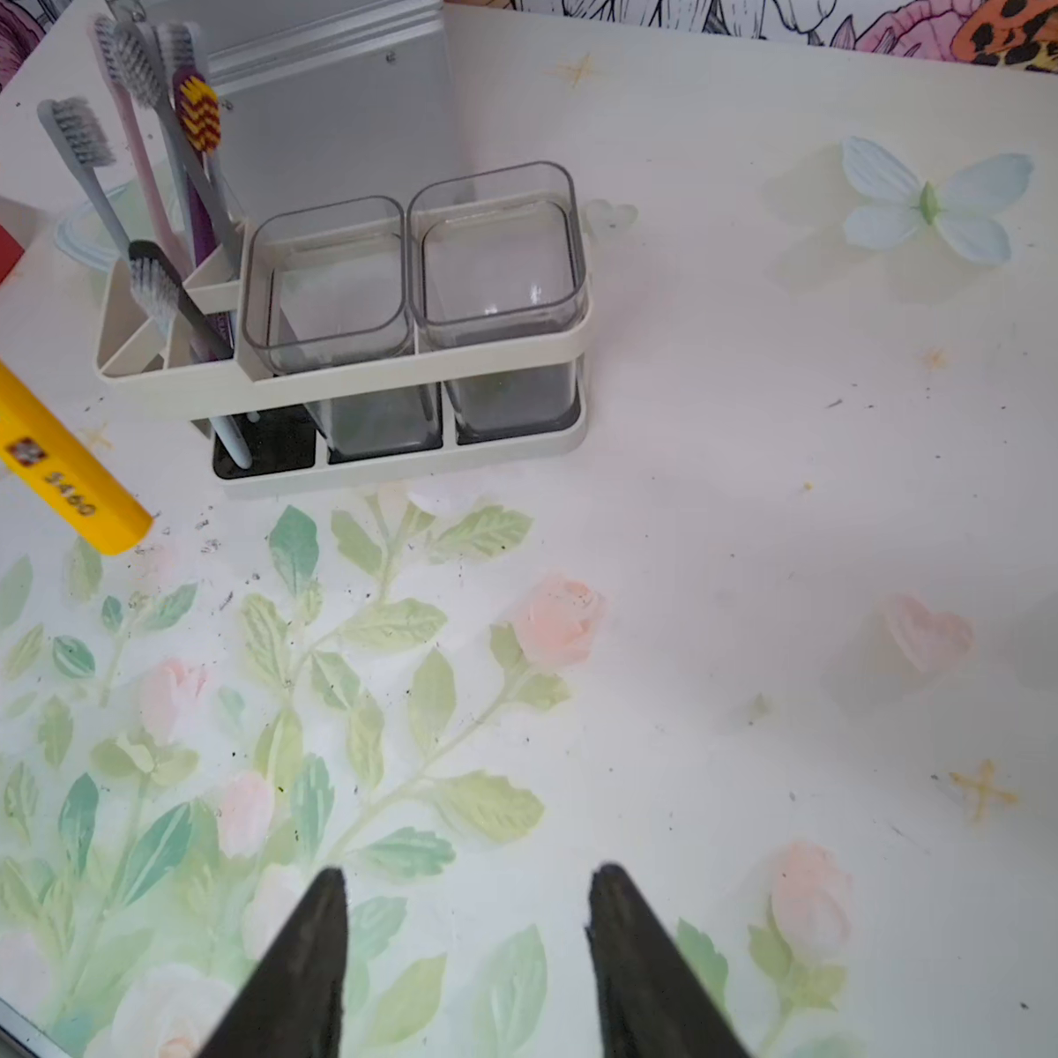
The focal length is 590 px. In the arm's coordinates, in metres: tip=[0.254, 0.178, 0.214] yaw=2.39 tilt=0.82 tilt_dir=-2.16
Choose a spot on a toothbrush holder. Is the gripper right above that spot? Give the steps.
Toothbrush holder: pixel (414, 362)
Spot straight below the gripper: (541, 815)
Gap right in the image ≈ -0.045 m
Gap up in the image ≈ 0.178 m
Image right, in the arm's axes = (cos(yaw), sin(yaw)) = (cos(2.39), sin(2.39)) = (-0.731, 0.683)
Image up, in the arm's axes = (-sin(yaw), cos(yaw)) = (-0.683, -0.731)
Move = gap right × image right + gap up × image up = -0.045 × (-0.731, 0.683) + 0.178 × (-0.683, -0.731) = (-0.089, -0.161) m
Target = tip + move = (0.254, 0.178) + (-0.089, -0.161) = (0.165, 0.017) m
Length of the move = √((-0.089)² + (-0.161)²) = 0.184 m
Lined up (within 0.02 m)? 0.184 ≥ 0.02, so no
